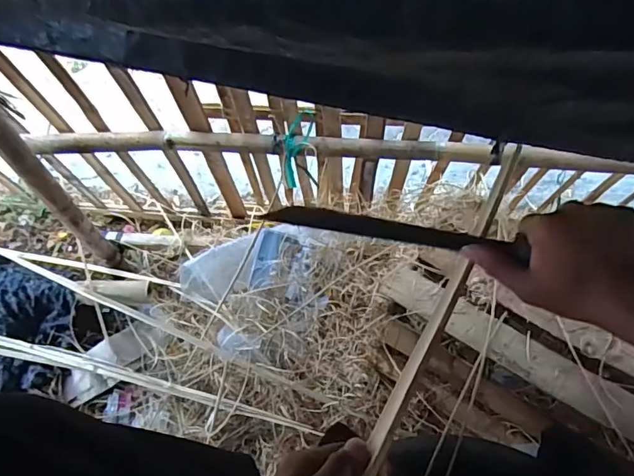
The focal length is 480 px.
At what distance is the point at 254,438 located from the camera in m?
1.059

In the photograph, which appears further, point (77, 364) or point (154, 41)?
point (77, 364)

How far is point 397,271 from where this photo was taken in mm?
921

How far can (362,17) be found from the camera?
1.596 feet

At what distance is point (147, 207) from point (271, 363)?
1.961ft

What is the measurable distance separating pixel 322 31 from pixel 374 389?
739mm

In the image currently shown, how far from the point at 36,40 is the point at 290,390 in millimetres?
789

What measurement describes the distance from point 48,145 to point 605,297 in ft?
3.274

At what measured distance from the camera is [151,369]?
3.797 ft

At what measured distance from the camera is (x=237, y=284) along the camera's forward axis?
1.125 meters

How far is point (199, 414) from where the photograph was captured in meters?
1.098

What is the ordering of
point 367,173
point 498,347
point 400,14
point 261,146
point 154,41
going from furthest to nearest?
point 367,173, point 261,146, point 498,347, point 154,41, point 400,14

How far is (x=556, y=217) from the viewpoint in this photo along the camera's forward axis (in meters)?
0.383

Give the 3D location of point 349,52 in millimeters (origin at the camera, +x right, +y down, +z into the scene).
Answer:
(36, -203, 542)

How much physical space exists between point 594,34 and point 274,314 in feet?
2.797

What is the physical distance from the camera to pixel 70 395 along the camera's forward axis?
112.7 centimetres

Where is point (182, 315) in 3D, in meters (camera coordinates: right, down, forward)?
(-0.336, 0.195, 1.207)

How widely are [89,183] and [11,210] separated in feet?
0.704

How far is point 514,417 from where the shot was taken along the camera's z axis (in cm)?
81.3

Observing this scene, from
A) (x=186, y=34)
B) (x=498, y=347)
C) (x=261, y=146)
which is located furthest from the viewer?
(x=261, y=146)

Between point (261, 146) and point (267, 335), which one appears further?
point (267, 335)

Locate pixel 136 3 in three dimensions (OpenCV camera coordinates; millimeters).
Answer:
(-195, -253, 541)

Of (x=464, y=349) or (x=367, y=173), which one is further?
(x=367, y=173)
